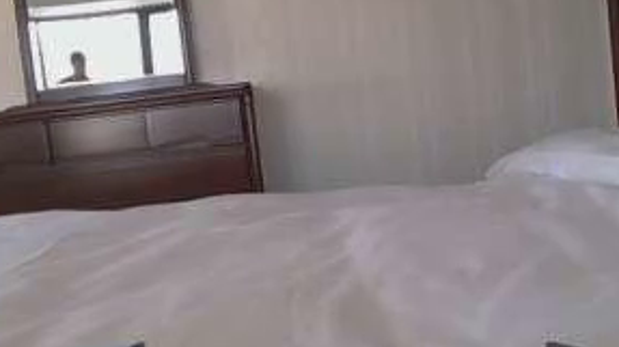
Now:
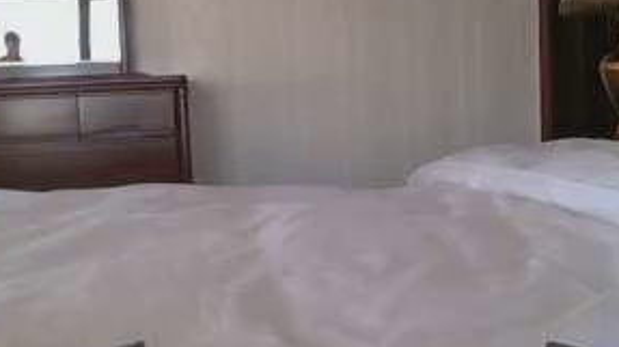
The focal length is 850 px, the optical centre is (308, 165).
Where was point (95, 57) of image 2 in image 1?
[159, 70]
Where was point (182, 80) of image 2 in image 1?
[246, 88]
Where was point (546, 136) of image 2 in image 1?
out of view
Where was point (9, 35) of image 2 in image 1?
[74, 55]
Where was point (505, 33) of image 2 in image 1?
[573, 15]
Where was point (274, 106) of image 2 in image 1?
[341, 107]
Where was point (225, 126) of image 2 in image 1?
[292, 130]
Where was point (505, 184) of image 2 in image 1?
[596, 172]
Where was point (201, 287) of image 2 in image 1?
[291, 304]
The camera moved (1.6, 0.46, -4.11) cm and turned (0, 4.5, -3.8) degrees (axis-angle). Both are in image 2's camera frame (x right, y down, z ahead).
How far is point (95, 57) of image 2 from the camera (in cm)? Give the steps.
In image 1: (159, 70)
Lens distortion: small
With the camera's turn undone = (159, 70) rotated by (0, -4.5, 3.8) degrees = (96, 56)
Shift in x = 96 − 95 = 1 px, too small to triangulate
Depth ≈ 348.8 cm
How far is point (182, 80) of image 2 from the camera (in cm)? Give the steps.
In image 1: (246, 88)
Lens distortion: small
With the camera's turn undone = (246, 88) rotated by (0, -4.5, 3.8) degrees = (184, 81)
Shift in x = 184 − 182 = 2 px, too small to triangulate
Depth ≈ 311.4 cm
